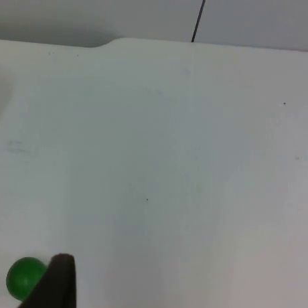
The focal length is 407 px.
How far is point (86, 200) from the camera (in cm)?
50.7
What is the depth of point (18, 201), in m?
0.506
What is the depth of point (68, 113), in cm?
58.2
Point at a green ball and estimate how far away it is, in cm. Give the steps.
Position in the image: (25, 277)
Opposite edges: (11, 294), (35, 258)
Apparent span = √((35 − 11)² + (294 − 258)²) = 43 px
Real span ≈ 4.3 cm
Depth = focal length × real span / apparent span = 407 × 4.3 / 43 = 40.7 cm
